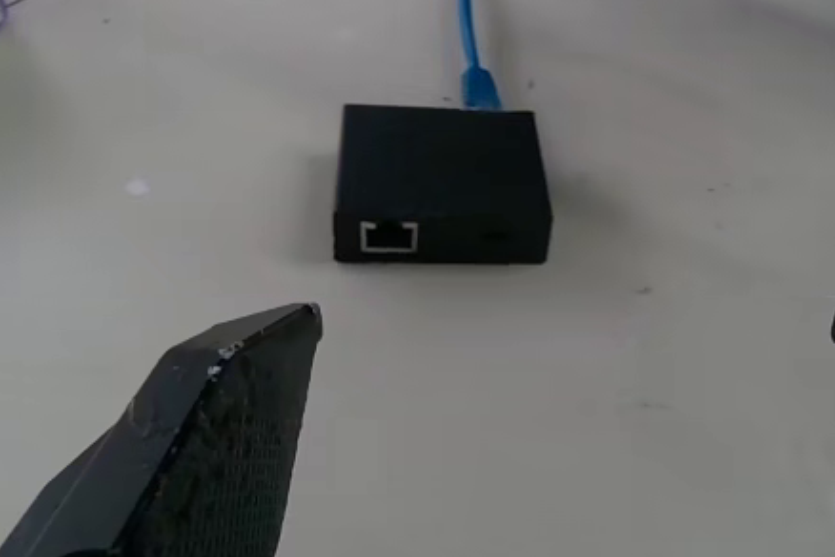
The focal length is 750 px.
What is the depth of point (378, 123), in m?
0.193
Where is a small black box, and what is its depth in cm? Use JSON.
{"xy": [443, 185], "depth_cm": 18.1}
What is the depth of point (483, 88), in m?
0.221
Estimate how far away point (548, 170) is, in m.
0.209
